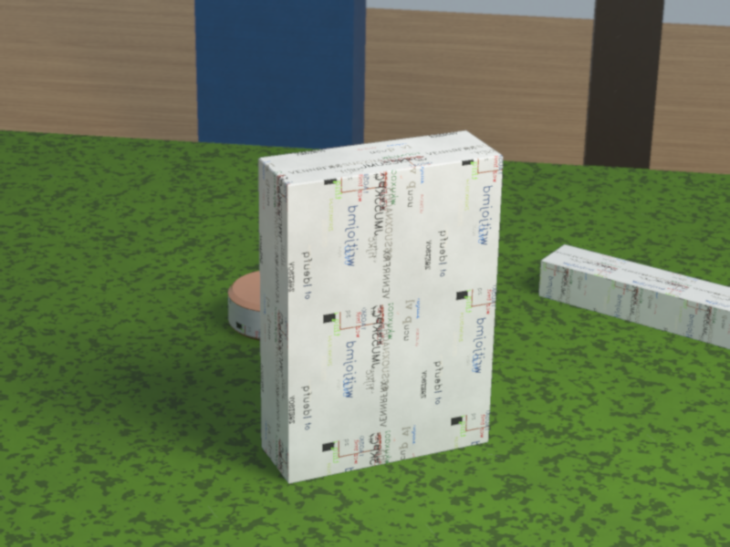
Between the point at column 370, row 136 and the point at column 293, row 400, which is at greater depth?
The point at column 370, row 136
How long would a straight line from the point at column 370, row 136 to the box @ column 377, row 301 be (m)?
3.56 meters
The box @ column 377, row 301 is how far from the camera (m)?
1.21 meters
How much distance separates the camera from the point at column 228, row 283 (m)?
1.56 meters
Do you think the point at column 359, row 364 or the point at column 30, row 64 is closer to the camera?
The point at column 359, row 364
